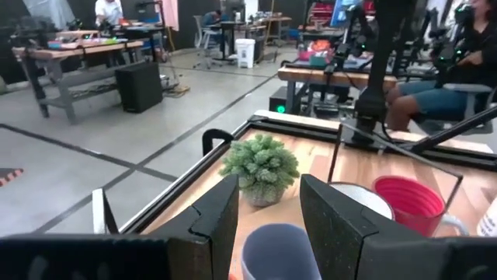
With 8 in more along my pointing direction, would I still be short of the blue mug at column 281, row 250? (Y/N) N
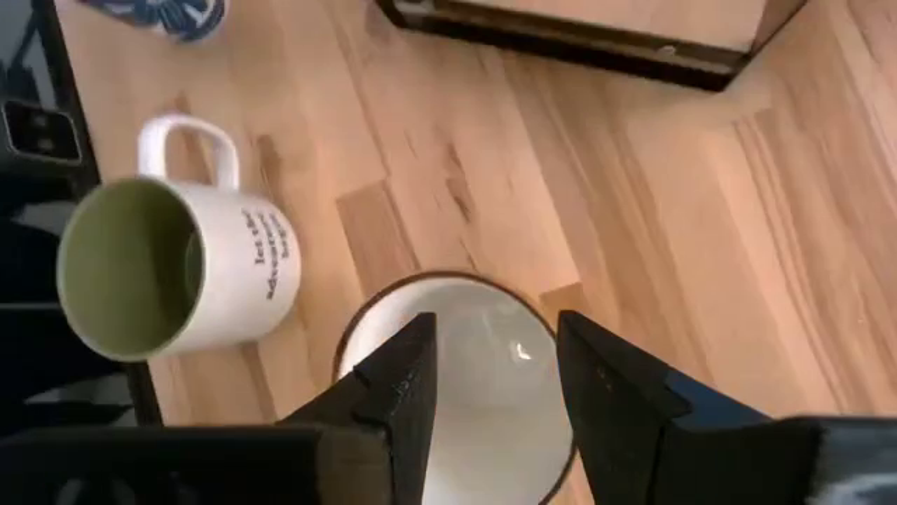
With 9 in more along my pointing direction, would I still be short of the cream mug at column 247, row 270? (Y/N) N
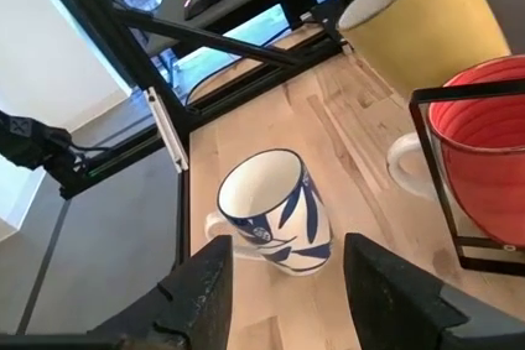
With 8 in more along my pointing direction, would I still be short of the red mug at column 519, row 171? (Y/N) N
